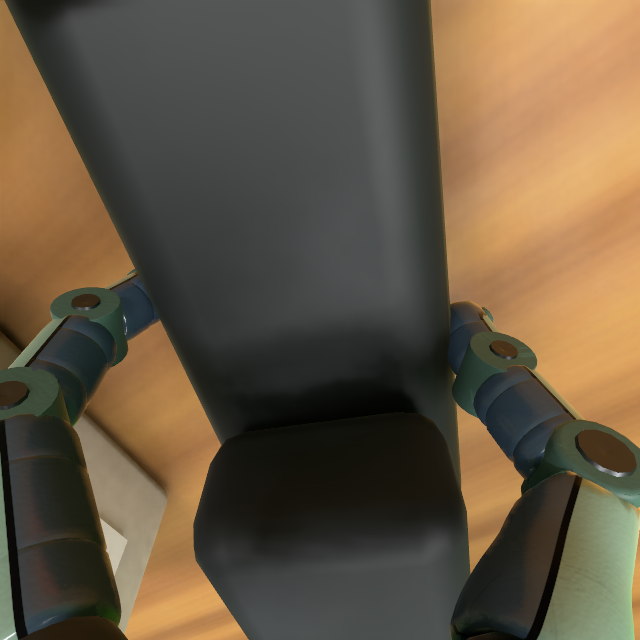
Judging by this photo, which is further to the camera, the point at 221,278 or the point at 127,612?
the point at 127,612

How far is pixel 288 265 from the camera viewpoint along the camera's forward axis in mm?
70

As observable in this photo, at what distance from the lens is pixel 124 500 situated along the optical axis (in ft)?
0.508

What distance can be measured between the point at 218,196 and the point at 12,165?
0.251 ft

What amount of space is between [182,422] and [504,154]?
0.129 meters

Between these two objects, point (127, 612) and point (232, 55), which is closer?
point (232, 55)

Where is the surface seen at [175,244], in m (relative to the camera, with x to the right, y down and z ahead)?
(-0.022, -0.011, 0.069)

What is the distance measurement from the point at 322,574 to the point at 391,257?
1.91 inches

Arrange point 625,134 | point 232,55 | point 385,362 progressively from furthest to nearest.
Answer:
1. point 625,134
2. point 385,362
3. point 232,55

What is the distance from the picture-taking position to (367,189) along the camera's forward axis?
0.207 feet

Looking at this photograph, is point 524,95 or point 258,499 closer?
point 258,499

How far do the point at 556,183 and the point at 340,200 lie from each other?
0.238 ft

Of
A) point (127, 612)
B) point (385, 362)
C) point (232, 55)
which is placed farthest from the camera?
point (127, 612)

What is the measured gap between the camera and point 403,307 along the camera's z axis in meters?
0.075

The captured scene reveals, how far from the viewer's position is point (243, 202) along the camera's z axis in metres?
0.065

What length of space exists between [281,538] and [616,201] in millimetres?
110

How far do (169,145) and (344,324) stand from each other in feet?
0.123

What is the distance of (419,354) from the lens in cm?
8.0

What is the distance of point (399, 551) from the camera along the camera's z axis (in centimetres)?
6.5

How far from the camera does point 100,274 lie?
0.125 meters

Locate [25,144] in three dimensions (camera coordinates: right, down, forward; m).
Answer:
(-0.069, -0.041, 0.106)

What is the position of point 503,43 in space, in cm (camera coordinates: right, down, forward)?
(3.8, -5.7, 9.3)

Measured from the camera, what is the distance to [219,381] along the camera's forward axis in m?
0.084
